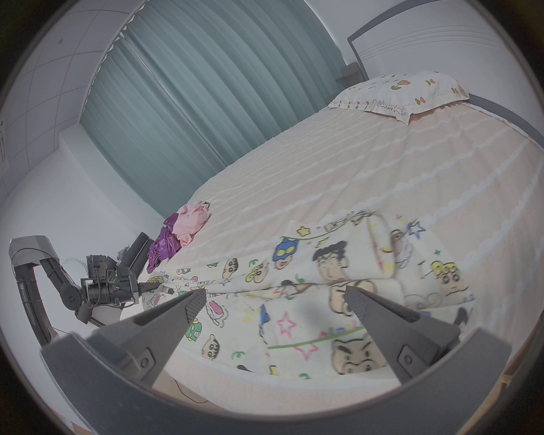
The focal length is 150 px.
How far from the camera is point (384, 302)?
56 millimetres

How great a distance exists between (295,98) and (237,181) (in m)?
1.124

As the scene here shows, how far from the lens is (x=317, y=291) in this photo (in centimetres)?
15.1

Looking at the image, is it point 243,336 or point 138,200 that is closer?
point 243,336

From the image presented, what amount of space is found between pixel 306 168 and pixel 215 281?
1.273 ft

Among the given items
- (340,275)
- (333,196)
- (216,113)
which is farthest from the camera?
(216,113)

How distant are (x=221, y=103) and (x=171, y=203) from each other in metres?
1.648

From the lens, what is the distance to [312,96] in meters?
1.155

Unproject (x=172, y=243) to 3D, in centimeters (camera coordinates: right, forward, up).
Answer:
(-43.9, 57.2, -11.2)

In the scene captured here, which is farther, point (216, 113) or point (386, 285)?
point (216, 113)

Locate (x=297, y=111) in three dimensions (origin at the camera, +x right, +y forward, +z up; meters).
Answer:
(0.259, 1.244, 1.055)

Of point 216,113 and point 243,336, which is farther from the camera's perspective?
point 216,113

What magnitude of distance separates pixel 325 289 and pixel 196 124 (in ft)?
6.025

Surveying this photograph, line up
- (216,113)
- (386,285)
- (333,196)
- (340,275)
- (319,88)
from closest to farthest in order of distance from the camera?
(386,285), (340,275), (333,196), (319,88), (216,113)

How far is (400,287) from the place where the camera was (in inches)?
3.91

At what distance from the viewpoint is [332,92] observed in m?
1.124

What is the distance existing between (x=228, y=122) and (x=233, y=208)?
1292mm

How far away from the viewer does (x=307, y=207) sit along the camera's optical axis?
299 mm

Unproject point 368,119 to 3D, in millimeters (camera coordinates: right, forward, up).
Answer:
(360, 420, 366)

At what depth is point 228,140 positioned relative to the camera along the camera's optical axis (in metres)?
1.463

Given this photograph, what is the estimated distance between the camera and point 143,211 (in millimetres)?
1955

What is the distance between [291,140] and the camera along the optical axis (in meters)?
0.752

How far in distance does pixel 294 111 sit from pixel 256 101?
390mm
